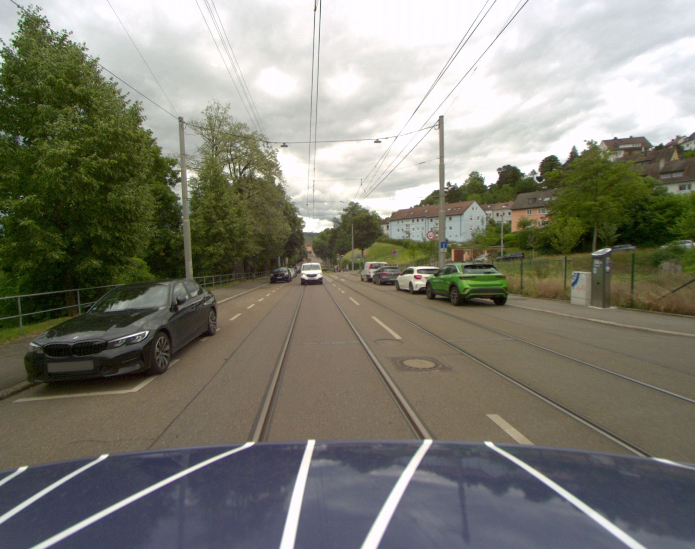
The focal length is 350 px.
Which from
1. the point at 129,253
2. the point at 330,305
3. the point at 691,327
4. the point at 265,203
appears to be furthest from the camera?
the point at 265,203

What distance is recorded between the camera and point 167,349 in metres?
5.44

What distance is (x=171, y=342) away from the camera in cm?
561

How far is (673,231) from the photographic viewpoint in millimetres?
47726

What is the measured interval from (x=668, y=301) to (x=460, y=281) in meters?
5.00

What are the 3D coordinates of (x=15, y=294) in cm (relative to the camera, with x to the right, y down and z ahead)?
(-1113, 68, 1040)

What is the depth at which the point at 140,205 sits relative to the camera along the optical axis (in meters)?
9.52

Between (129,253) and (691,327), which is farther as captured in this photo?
(129,253)

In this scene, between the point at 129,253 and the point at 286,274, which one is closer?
the point at 129,253

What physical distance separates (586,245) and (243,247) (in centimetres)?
5856

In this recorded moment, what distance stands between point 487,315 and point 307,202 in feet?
41.1

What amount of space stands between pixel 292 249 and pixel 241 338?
182 feet

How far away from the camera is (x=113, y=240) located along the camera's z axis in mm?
9640

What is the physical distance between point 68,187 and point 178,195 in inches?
554

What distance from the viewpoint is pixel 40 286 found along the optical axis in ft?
32.2

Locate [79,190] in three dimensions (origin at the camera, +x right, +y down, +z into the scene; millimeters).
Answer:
(-6983, -2166, 8197)

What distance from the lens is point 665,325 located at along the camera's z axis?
29.8 feet

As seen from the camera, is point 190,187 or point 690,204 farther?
point 690,204

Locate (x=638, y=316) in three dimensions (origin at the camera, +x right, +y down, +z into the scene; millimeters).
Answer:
(7721, 1114, 10223)

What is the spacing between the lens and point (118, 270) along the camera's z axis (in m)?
9.54

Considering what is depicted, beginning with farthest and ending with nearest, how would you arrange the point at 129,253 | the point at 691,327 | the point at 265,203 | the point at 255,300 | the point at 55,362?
the point at 265,203
the point at 255,300
the point at 129,253
the point at 691,327
the point at 55,362

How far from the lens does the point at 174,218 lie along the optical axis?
920 inches

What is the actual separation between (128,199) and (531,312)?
12569 mm
